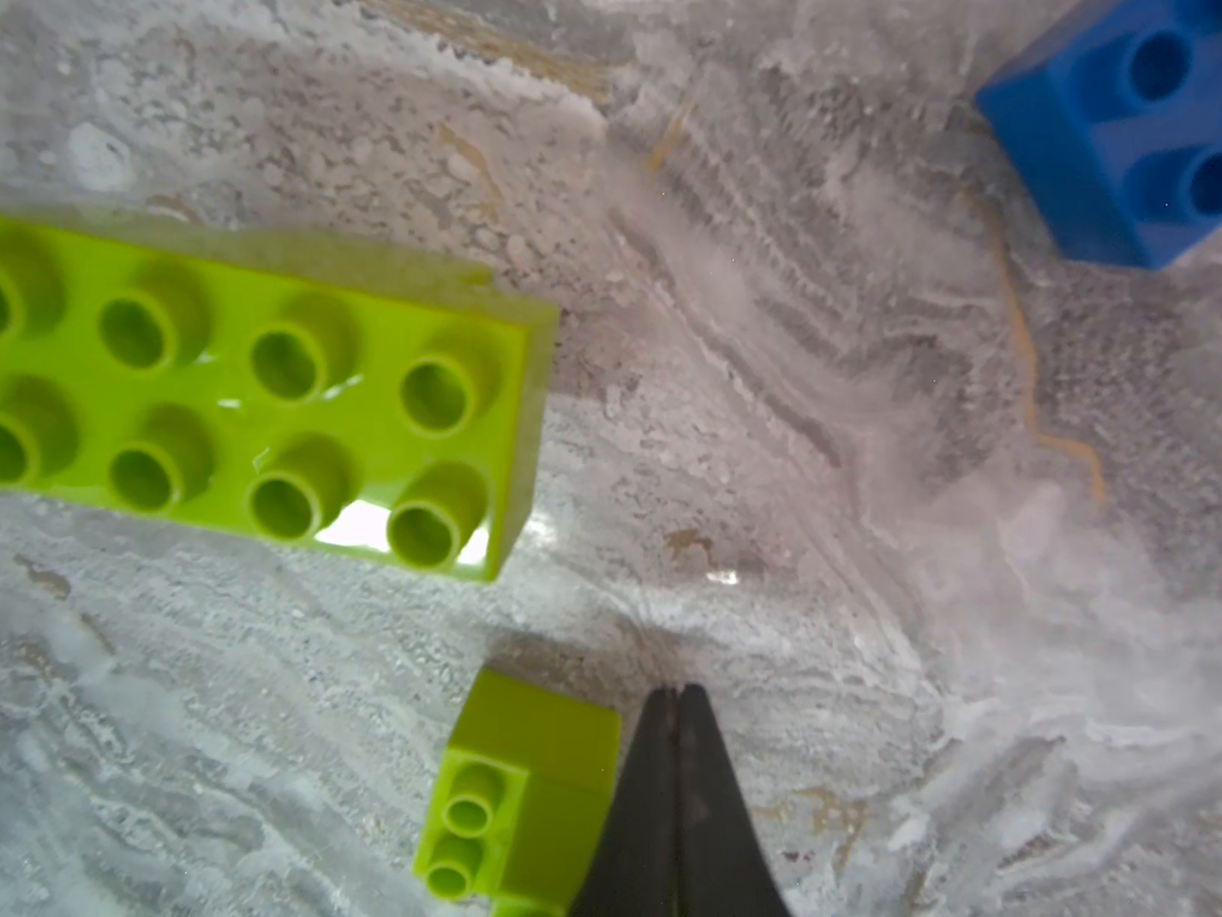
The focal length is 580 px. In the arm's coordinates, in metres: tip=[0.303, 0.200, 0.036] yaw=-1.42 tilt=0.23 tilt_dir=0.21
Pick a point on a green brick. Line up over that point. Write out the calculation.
Green brick: at (299, 390)
Spot straight below the gripper: (673, 624)
Offset right in the image ~ -0.042 m
Offset up in the image ~ 0.056 m
Image right, in the arm's axes = (cos(yaw), sin(yaw)) = (cos(-1.42), sin(-1.42)) = (0.150, -0.989)
Image up, in the arm's axes = (-sin(yaw), cos(yaw)) = (0.989, 0.150)
Move = offset right * image right + offset up * image up = -0.042 * (0.150, -0.989) + 0.056 * (0.989, 0.150) = (0.049, 0.050) m
Target = tip + move = (0.303, 0.200) + (0.049, 0.050) = (0.352, 0.250) m
Length of the move = sqrt(0.049**2 + 0.050**2) = 0.070 m
Lined up already (within 0.02 m)? 0.070 >= 0.02, so no
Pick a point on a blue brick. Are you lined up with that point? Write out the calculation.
Blue brick: at (1201, 75)
Spot straight below the gripper: (673, 624)
Offset right in the image ~ 0.066 m
Offset up in the image ~ 0.091 m
Image right, in the arm's axes = (cos(yaw), sin(yaw)) = (cos(-1.42), sin(-1.42)) = (0.150, -0.989)
Image up, in the arm's axes = (-sin(yaw), cos(yaw)) = (0.989, 0.150)
Move = offset right * image right + offset up * image up = 0.066 * (0.150, -0.989) + 0.091 * (0.989, 0.150) = (0.100, -0.052) m
Target = tip + move = (0.303, 0.200) + (0.100, -0.052) = (0.403, 0.148) m
Length of the move = sqrt(0.100**2 + (-0.052)**2) = 0.113 m
Lined up (within 0.02 m)? 0.113 >= 0.02, so no
